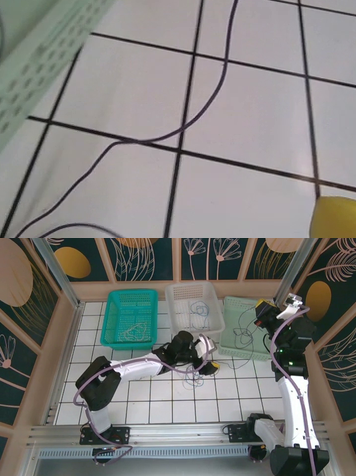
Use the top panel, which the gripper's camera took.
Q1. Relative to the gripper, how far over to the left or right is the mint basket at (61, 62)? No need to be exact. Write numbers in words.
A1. Left by six centimetres.

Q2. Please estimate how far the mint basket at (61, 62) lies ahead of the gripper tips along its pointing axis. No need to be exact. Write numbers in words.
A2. Twenty-two centimetres.

